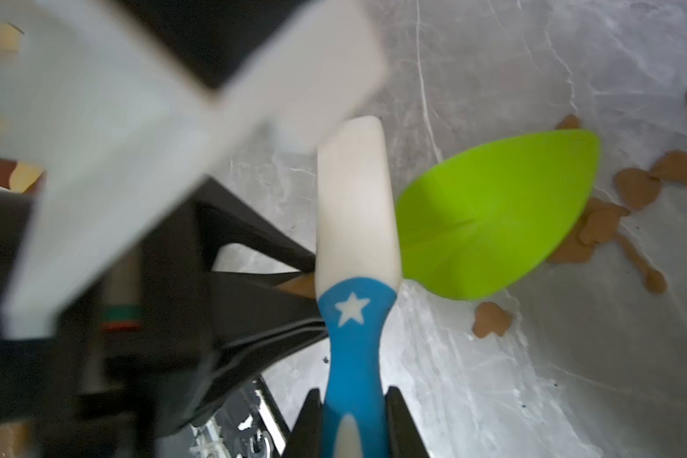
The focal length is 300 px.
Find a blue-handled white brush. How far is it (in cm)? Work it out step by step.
Location: (358, 254)
Opposite edges: (319, 308), (390, 309)
Span in pixels = sqrt((390 - 319)^2 + (309 - 308)^2) = 71 px
Physical span ≈ 2.6 cm
Distance = focal length * physical span / span in pixels = 300 * 2.6 / 71 = 11.0 cm
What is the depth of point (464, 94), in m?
0.27
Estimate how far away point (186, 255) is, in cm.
8.2
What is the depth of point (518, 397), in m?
0.20
